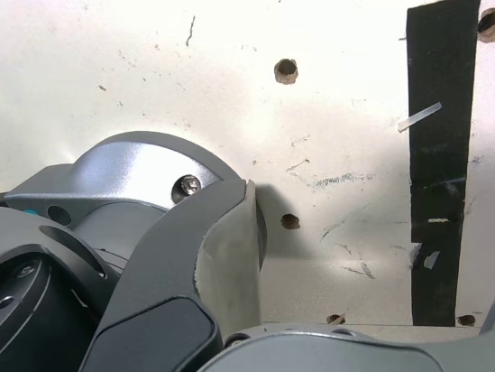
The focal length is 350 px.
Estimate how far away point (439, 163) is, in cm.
13.5
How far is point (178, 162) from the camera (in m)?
0.150
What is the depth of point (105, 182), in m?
0.155
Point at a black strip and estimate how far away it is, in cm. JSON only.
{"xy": [443, 29], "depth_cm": 11.1}
